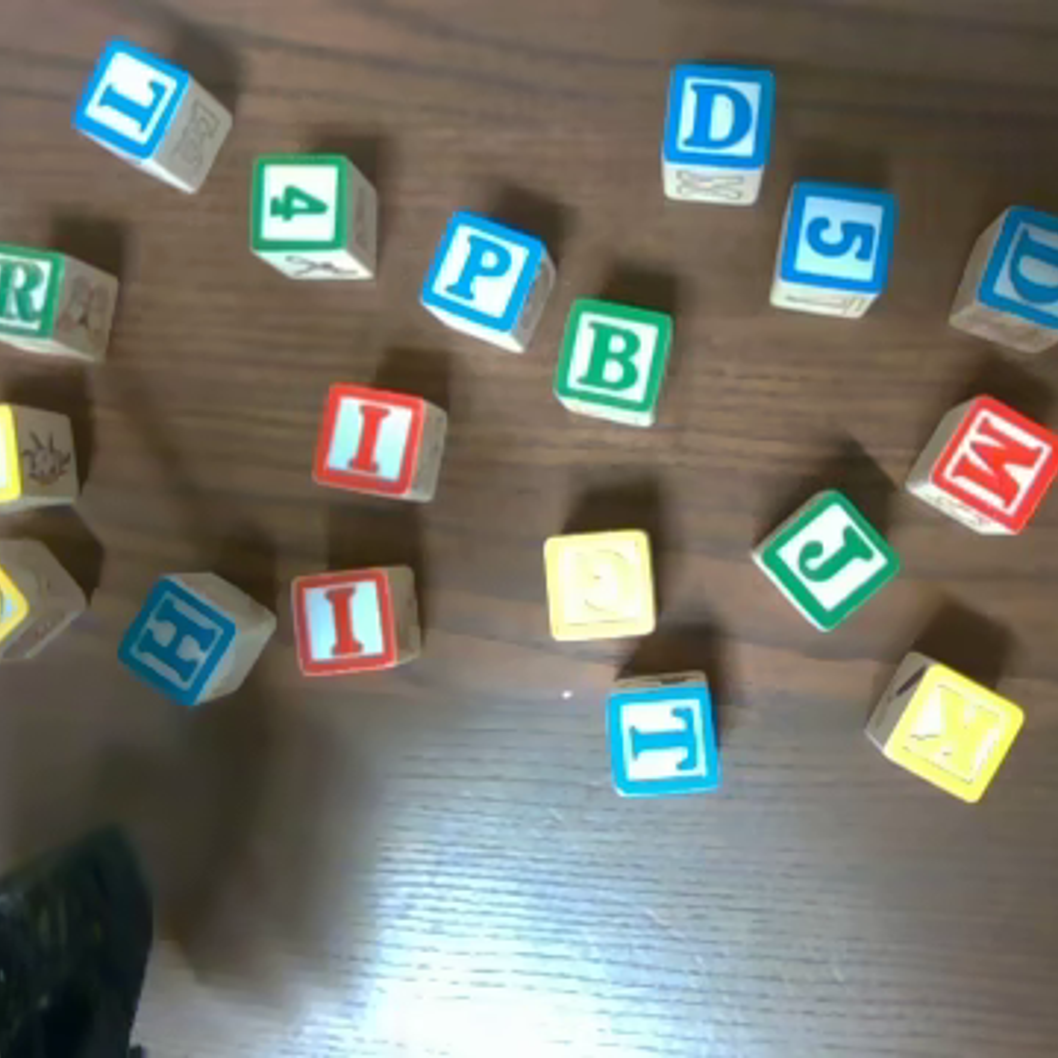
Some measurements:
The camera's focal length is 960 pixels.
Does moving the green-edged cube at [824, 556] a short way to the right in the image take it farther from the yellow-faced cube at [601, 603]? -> Yes.
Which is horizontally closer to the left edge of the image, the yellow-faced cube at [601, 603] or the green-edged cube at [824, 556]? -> The yellow-faced cube.
